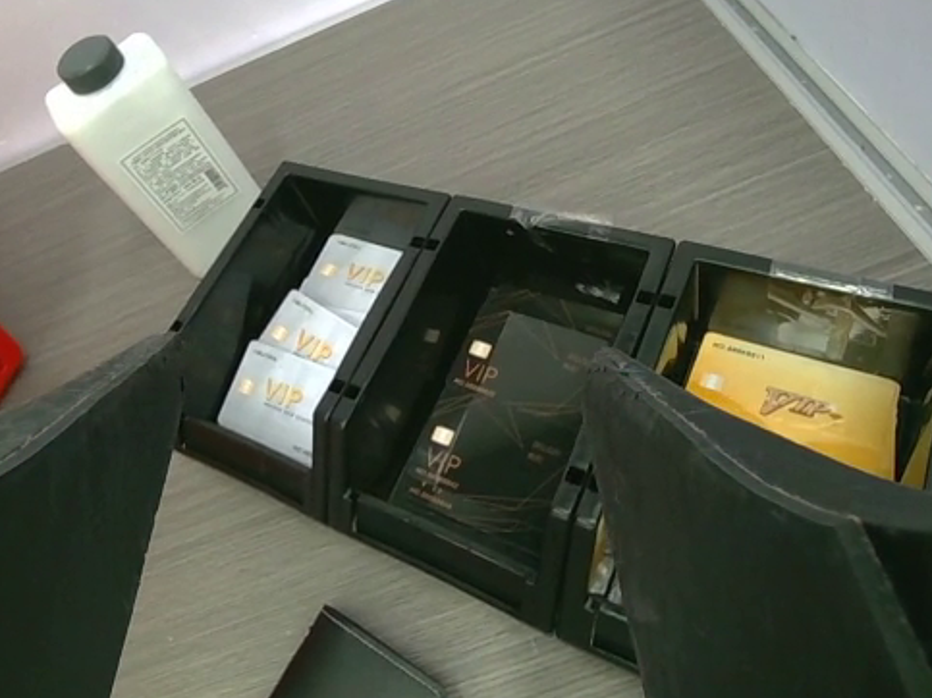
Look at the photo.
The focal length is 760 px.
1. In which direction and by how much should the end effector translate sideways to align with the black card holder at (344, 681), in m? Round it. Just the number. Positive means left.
0.02
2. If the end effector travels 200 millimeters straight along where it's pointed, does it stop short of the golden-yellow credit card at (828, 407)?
No.
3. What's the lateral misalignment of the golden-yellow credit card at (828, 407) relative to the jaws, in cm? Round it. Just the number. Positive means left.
-20
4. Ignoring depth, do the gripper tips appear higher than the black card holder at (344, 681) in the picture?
Yes.
